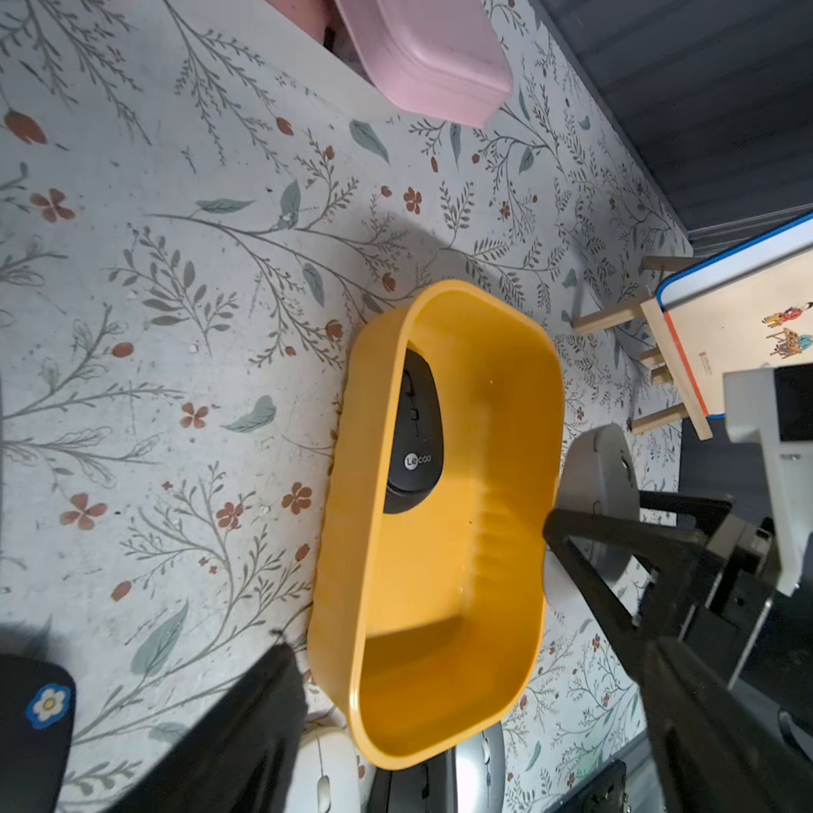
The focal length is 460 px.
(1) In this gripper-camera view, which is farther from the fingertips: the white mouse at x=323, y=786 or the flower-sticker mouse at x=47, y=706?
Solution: white mouse
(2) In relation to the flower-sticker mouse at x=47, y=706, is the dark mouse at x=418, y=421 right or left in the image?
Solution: right
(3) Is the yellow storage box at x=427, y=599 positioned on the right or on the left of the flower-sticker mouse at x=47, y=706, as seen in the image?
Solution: right
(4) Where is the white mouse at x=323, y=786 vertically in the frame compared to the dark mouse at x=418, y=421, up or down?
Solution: down
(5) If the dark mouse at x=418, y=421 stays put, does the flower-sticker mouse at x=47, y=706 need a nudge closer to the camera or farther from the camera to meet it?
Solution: farther
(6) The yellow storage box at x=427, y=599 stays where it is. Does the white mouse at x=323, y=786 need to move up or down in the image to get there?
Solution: up
